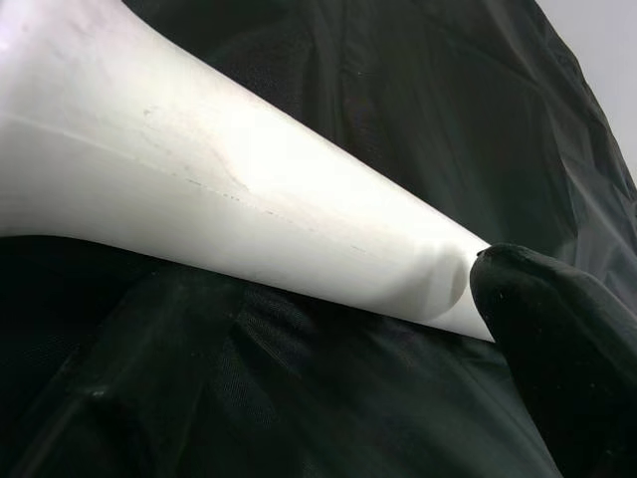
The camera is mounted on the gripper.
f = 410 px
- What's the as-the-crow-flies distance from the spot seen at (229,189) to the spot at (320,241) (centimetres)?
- The direct distance between the spot seen at (229,189) and the spot at (320,241) works out to 2.2 cm.
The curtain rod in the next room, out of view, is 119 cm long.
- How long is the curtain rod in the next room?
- 119 cm
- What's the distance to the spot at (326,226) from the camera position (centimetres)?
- The spot at (326,226) is at a depth of 7.9 cm.
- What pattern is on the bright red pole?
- The pole is white rather than red, and it is plain apart from a few faint marks and a seam.
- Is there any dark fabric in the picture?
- Yes, there is.
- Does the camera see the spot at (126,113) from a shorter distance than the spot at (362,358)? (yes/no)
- Yes
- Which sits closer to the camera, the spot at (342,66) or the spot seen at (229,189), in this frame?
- Checking the spot at (342,66) against the spot seen at (229,189), the one with less depth is the spot seen at (229,189).
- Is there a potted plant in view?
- No, there is no potted plant in view.
